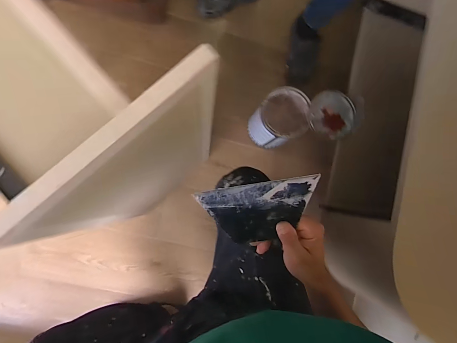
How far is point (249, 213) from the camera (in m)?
0.340
